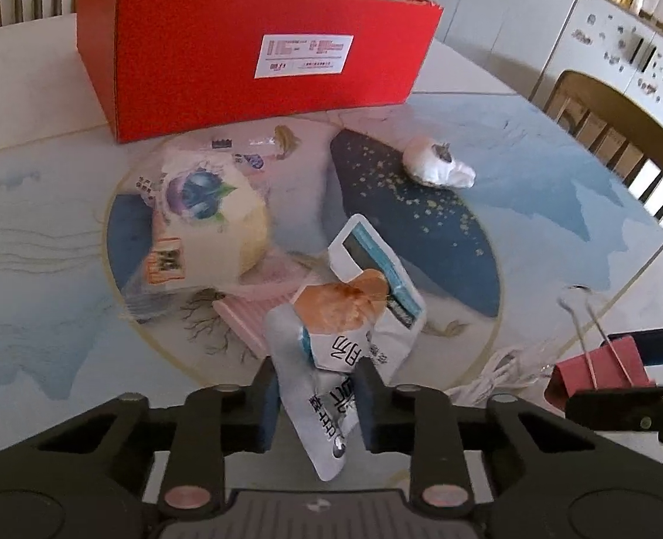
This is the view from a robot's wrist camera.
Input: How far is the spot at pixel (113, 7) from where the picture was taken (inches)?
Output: 8
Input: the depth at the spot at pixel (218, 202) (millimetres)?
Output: 191
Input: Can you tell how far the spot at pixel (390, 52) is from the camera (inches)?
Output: 14
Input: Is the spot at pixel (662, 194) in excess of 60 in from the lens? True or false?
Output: false
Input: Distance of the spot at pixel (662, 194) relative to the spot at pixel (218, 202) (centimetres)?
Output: 112
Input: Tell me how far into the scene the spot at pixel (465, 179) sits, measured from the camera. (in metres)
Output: 0.31
